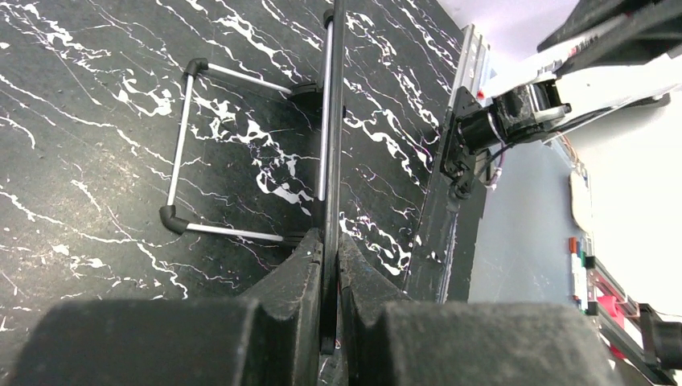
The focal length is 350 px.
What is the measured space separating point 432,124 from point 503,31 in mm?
339

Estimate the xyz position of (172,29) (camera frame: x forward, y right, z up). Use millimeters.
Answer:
(313, -148, 152)

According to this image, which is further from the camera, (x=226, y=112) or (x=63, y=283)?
(x=226, y=112)

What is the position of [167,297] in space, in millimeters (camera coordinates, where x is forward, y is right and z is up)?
(259, -125, -76)

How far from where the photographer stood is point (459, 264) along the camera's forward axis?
489 millimetres

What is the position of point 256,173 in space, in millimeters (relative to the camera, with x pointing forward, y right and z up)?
(330, -74, 22)

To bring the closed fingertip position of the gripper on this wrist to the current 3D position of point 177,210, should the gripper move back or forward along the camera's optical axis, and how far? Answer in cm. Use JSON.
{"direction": "forward", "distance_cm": 12.9}

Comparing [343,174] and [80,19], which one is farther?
[343,174]

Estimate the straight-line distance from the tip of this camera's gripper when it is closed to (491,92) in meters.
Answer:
0.108

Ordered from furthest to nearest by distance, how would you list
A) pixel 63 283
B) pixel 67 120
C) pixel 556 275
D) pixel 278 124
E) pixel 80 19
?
pixel 556 275, pixel 278 124, pixel 80 19, pixel 67 120, pixel 63 283

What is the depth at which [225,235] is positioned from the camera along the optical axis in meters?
0.297

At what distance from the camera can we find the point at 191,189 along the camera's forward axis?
0.949 ft

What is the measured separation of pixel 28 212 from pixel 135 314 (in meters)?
0.262

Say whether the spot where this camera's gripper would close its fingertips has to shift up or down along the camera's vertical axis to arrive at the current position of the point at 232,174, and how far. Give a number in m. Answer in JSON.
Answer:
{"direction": "up", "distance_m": 0.038}

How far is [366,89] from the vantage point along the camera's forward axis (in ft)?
1.507

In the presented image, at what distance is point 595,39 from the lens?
18.5cm

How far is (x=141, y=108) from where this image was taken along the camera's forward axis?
0.921 feet

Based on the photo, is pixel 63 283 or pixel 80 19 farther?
pixel 80 19

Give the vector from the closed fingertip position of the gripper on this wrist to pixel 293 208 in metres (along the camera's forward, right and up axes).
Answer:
(0.196, -0.039, 0.006)

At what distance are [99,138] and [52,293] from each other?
0.367 feet

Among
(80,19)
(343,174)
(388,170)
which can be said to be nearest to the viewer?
(80,19)

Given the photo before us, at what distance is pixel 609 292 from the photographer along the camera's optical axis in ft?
2.623

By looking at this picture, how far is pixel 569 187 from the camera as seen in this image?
33.09 inches

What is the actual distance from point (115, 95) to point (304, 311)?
28.4 centimetres

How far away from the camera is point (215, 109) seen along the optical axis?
0.320 metres

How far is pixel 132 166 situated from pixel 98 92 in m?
0.062

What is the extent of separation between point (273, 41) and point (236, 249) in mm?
233
